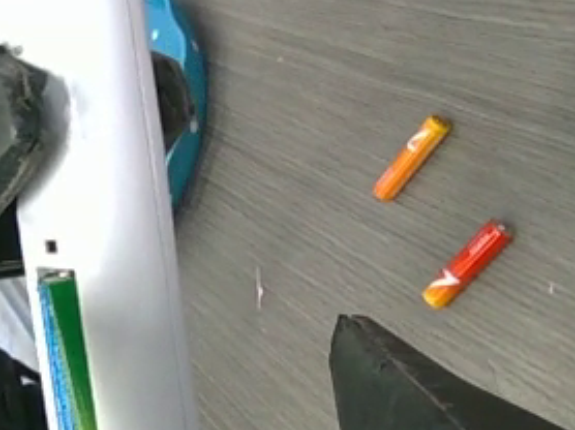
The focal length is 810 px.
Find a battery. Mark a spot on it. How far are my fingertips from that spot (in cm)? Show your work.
Where the fingertips would meet: pixel (153, 324), depth ≈ 14.9 cm
Battery: pixel (493, 236), depth ≈ 30.4 cm
Forward = object depth - fingertip depth = 30.4 - 14.9 = 15.5 cm
Right of the fingertips ≈ 12.5 cm
Down from the fingertips ≈ -1.4 cm
Straight-line distance = sqrt(forward^2 + right^2 + down^2) = sqrt(15.5^2 + 12.5^2 + (-1.4)^2) = 20.0 cm
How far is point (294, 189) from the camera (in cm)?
41.7
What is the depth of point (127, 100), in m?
0.144
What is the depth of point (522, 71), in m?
0.311
